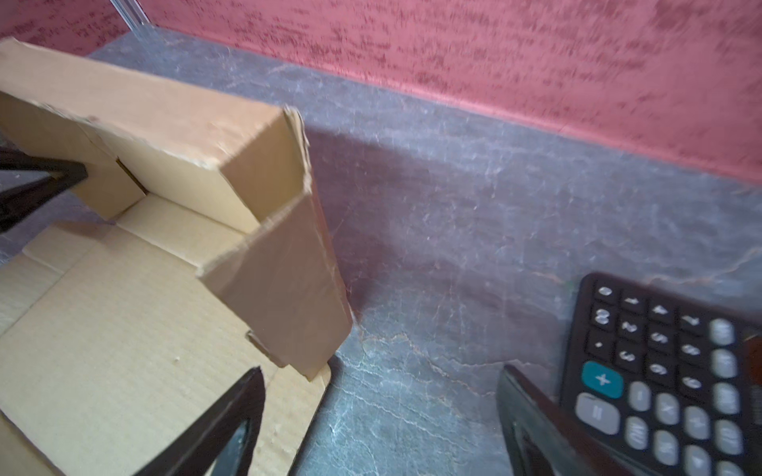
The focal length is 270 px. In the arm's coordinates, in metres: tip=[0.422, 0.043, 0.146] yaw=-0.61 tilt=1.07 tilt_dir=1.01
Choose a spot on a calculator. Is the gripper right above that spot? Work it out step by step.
Calculator: pixel (662, 382)
Going straight down, the gripper lands at: (387, 407)
Gap right in the image ≈ 0.185 m
Gap up in the image ≈ 0.011 m
Image right, in the arm's axes = (cos(yaw), sin(yaw)) = (cos(-0.61), sin(-0.61)) = (0.820, -0.573)
Image up, in the arm's axes = (-sin(yaw), cos(yaw)) = (0.573, 0.820)
Move = gap right · image right + gap up · image up = 0.185 · (0.820, -0.573) + 0.011 · (0.573, 0.820) = (0.158, -0.097) m
Target = tip + move = (0.422, 0.043) + (0.158, -0.097) = (0.580, -0.054) m
Distance to move = √(0.158² + (-0.097)²) = 0.185 m
Lined up (within 0.02 m)? 0.185 ≥ 0.02, so no
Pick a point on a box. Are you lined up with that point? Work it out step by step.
Box: pixel (149, 304)
Going straight down, the gripper lands at: (387, 407)
Gap right in the image ≈ -0.229 m
Gap up in the image ≈ 0.082 m
Image right, in the arm's axes = (cos(yaw), sin(yaw)) = (cos(-0.61), sin(-0.61)) = (0.820, -0.573)
Image up, in the arm's axes = (-sin(yaw), cos(yaw)) = (0.573, 0.820)
Move = gap right · image right + gap up · image up = -0.229 · (0.820, -0.573) + 0.082 · (0.573, 0.820) = (-0.141, 0.198) m
Target = tip + move = (0.422, 0.043) + (-0.141, 0.198) = (0.281, 0.241) m
Distance to move = √((-0.141)² + 0.198²) = 0.243 m
Lined up (within 0.02 m)? 0.243 ≥ 0.02, so no
